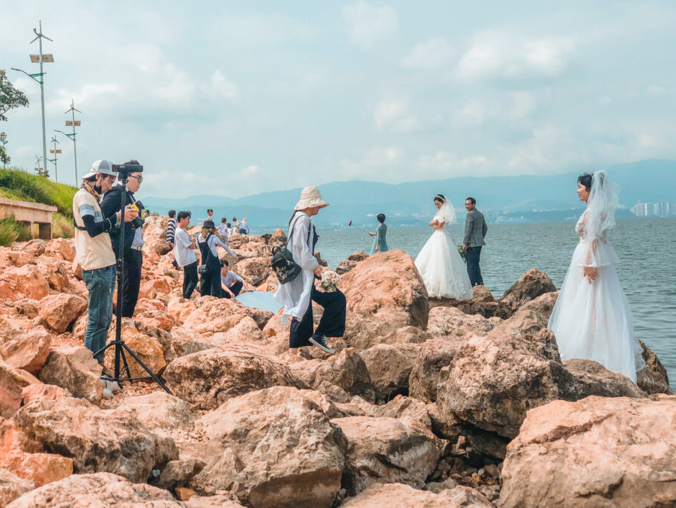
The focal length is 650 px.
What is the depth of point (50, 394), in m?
4.613
